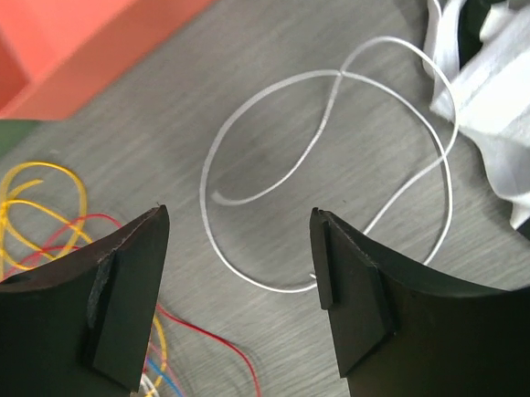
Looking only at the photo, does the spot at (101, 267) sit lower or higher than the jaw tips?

Lower.

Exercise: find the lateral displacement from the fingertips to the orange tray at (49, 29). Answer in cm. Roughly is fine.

14 cm left.

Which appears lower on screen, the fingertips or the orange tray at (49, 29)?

The fingertips.

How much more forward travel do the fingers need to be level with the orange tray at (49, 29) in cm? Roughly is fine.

Approximately 16 cm.

